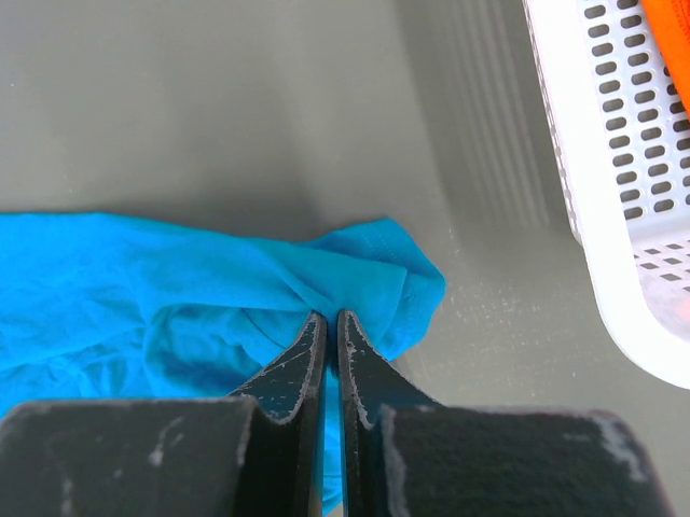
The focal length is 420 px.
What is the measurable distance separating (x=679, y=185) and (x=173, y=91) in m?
0.279

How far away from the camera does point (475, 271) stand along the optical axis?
9.29 inches

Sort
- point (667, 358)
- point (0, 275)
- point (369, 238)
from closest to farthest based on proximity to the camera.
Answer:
point (667, 358) < point (369, 238) < point (0, 275)

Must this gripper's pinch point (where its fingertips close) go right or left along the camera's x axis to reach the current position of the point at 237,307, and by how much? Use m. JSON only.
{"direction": "left", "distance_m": 0.051}

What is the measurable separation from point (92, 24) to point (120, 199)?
0.327 feet

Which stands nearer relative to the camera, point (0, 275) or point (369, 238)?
point (369, 238)

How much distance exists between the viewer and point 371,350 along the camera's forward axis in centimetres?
10.4

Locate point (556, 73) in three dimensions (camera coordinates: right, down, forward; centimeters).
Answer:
(6.4, -5.7, 12.5)

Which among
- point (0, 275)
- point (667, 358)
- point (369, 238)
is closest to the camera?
point (667, 358)

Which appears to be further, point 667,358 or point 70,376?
point 70,376

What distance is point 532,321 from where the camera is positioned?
23.7 centimetres

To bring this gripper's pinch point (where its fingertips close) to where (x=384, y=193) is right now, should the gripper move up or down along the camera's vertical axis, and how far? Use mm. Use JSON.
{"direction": "up", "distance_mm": 58}

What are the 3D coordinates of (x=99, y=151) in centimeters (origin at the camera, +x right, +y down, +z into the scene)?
(-14.3, -6.5, 24.5)

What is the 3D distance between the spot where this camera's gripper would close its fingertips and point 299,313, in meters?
0.062

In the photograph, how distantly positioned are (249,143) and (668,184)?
226mm

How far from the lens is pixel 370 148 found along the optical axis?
0.765 feet

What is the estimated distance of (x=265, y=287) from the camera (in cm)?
20.4

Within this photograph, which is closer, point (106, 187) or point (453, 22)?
point (453, 22)

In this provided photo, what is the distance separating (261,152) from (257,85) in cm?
3.7

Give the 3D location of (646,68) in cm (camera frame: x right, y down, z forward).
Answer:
(15.4, -9.9, 21.3)

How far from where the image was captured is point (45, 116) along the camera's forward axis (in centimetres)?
24.5

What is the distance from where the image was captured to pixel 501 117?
0.226 meters

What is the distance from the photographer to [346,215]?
0.781ft

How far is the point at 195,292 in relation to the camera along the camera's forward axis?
21.1 cm

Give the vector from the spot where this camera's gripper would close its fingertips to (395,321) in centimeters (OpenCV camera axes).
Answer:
(2.8, 0.9, 5.8)

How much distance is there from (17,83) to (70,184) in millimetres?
65

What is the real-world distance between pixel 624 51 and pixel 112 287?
0.980 ft
